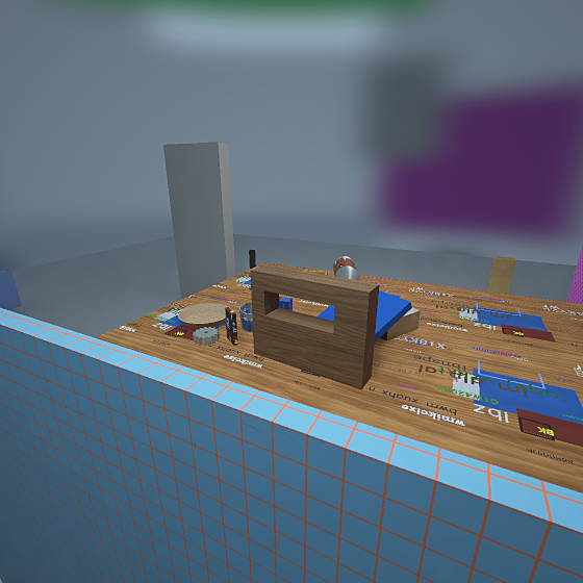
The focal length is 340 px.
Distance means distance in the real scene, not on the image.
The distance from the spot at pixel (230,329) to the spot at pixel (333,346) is 23 centimeters.
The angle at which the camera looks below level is 19°.
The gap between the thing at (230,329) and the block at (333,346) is 5 centimeters.
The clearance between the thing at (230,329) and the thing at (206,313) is 5 centimeters.
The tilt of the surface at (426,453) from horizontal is 0°.
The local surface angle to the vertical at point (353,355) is 0°.
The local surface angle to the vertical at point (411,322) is 0°.
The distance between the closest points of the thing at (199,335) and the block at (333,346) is 9 centimeters.
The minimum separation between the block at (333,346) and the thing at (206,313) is 13 centimeters.
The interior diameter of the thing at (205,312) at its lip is 11 centimeters.
